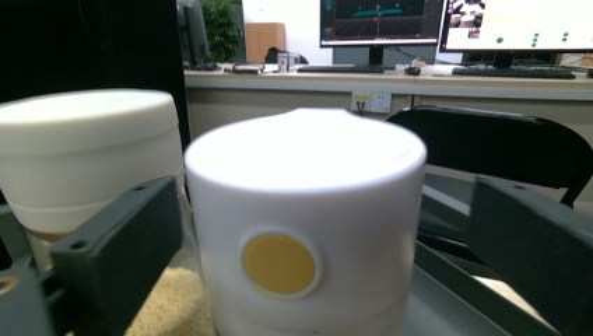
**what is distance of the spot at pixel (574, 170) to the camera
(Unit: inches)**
24.5 inches

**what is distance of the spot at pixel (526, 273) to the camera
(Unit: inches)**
2.9 inches

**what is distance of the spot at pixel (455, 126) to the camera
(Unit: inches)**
28.5 inches

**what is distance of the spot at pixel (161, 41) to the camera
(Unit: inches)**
50.4 inches

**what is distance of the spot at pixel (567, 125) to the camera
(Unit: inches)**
47.1 inches

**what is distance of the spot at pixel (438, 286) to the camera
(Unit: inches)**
8.9 inches

